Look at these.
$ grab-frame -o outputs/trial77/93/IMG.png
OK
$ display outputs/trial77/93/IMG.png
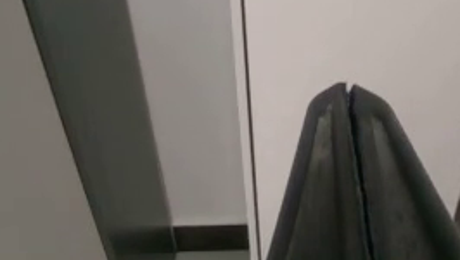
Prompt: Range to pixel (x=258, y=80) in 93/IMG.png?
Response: Roughly 559 mm.

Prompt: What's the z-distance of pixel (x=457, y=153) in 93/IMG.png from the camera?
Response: Roughly 613 mm.

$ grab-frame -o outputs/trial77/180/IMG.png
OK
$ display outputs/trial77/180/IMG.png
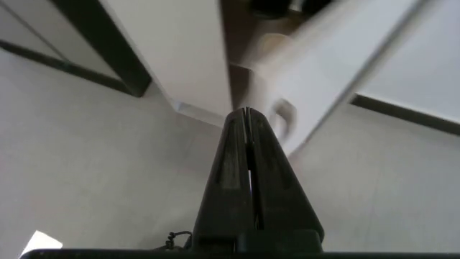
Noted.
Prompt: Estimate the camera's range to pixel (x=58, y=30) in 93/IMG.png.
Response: Roughly 569 mm.

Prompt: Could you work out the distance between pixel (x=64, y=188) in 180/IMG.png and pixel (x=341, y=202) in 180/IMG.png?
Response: Roughly 1107 mm.

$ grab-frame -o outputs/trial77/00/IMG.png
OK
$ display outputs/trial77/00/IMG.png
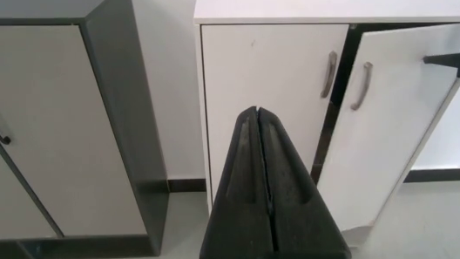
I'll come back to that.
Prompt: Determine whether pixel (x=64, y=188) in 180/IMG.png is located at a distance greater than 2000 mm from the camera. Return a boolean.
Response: False

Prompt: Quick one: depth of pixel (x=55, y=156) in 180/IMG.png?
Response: Roughly 1028 mm.

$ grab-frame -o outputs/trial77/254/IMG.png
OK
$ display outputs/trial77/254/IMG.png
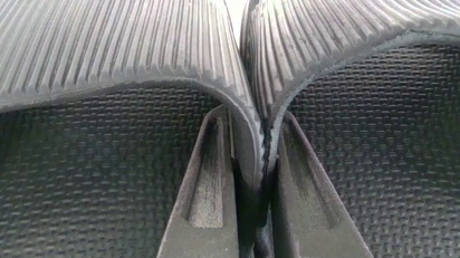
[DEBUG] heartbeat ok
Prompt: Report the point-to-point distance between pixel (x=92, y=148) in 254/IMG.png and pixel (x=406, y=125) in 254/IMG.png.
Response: Roughly 110 mm.

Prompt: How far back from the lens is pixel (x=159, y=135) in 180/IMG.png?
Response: Roughly 1000 mm.

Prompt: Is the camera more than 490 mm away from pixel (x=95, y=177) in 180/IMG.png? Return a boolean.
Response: True

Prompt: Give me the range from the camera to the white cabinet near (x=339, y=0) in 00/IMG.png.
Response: Roughly 534 mm.

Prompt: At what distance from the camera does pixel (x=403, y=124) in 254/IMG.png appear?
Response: Roughly 131 mm.

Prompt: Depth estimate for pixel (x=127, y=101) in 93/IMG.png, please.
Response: Roughly 815 mm.

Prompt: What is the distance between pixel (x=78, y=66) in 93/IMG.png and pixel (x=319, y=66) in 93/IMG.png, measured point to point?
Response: Roughly 253 mm.

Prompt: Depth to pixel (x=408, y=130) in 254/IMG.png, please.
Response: Roughly 130 mm.

